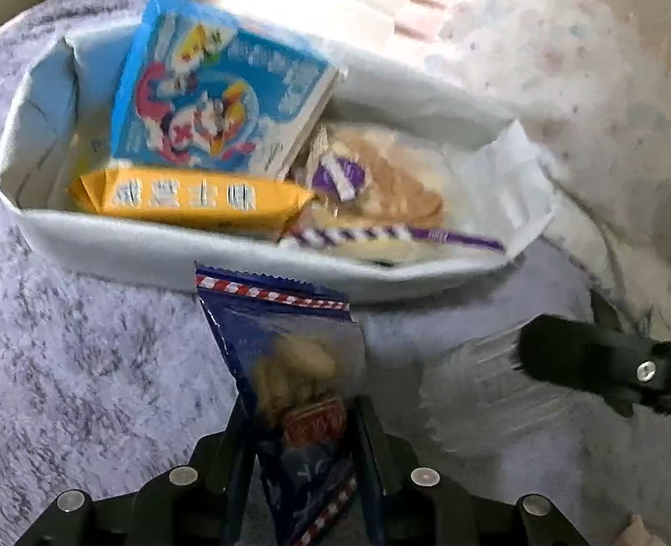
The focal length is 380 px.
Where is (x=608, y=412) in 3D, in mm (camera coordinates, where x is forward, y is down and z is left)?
(302, 139, -298)

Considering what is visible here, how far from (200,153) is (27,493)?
0.657ft

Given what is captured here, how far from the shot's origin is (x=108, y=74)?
176 millimetres

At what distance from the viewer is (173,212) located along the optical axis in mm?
137

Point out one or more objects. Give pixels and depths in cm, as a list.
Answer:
- blue snack packet (290, 378): 9.8 cm
- bin (199, 253): 14.3 cm
- snack bar (187, 197): 13.9 cm
- bread bag (382, 188): 20.8 cm
- fuzzy blanket (9, 357): 13.4 cm
- cartoon box (217, 96): 17.2 cm

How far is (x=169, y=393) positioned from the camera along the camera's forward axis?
0.167 metres

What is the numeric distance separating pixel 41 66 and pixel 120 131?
0.065 m

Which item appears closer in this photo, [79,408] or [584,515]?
[79,408]

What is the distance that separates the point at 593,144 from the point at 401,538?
1.439ft

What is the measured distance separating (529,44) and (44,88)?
16.47 inches

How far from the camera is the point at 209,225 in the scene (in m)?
0.147

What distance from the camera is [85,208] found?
12.4cm

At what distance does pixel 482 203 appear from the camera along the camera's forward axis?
1.055 feet

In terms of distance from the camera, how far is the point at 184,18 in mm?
130

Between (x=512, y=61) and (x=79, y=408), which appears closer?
(x=79, y=408)

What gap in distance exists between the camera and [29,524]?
0.316 feet

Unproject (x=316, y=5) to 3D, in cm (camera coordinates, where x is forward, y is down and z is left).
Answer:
(42.3, -37.4, 1.7)

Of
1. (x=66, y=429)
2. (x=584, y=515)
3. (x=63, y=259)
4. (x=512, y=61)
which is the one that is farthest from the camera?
(x=512, y=61)
